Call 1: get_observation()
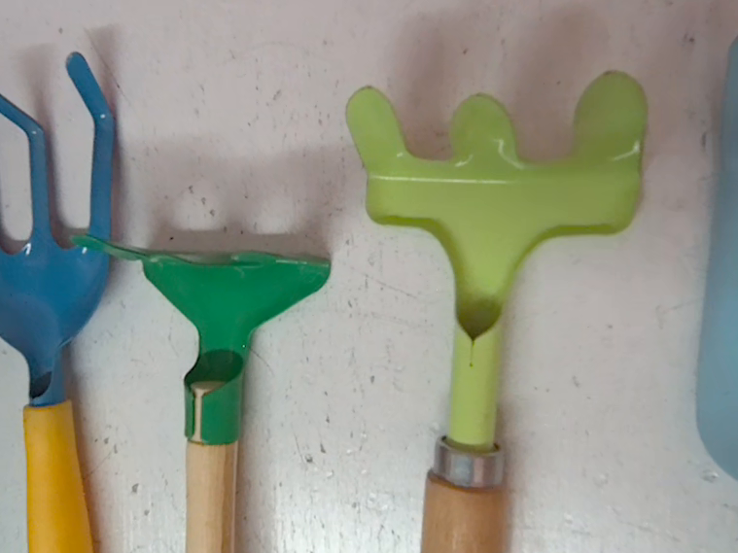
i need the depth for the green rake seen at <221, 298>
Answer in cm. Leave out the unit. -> 21.5
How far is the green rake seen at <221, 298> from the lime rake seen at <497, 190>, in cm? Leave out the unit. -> 9.5
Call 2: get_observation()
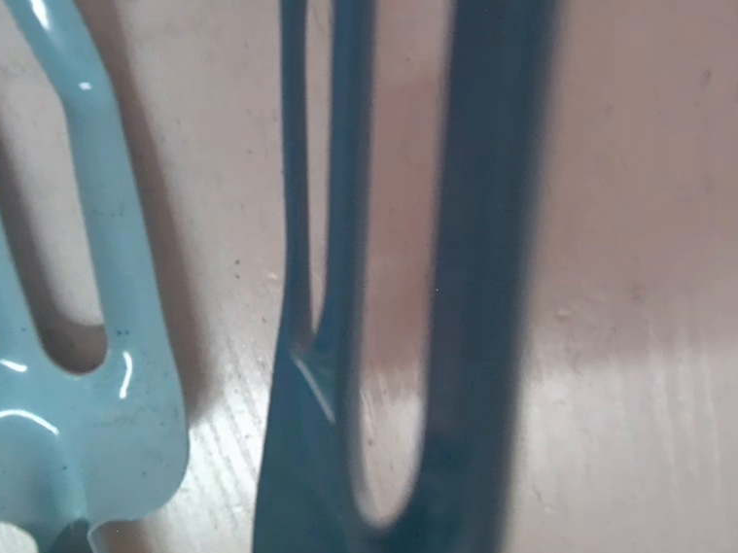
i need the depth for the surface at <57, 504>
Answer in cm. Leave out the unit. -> 12.4
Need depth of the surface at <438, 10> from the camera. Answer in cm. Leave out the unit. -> 10.2
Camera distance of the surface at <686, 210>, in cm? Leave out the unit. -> 11.1
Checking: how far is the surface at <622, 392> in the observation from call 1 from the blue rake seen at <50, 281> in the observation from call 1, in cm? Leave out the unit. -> 19.8
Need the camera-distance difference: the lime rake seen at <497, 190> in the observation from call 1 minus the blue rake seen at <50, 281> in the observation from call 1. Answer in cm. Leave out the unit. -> -5.3
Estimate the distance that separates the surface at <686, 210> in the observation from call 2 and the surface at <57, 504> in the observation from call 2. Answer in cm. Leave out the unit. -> 12.5
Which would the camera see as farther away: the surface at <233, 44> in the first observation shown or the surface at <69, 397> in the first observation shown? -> surface at <69, 397> in the first observation shown
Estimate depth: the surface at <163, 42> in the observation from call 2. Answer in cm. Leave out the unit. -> 10.5
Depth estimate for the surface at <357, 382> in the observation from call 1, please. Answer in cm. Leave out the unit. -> 21.0
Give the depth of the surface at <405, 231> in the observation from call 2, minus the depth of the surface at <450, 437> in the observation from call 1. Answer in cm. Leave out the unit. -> -7.3
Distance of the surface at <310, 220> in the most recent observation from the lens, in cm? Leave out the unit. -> 11.3
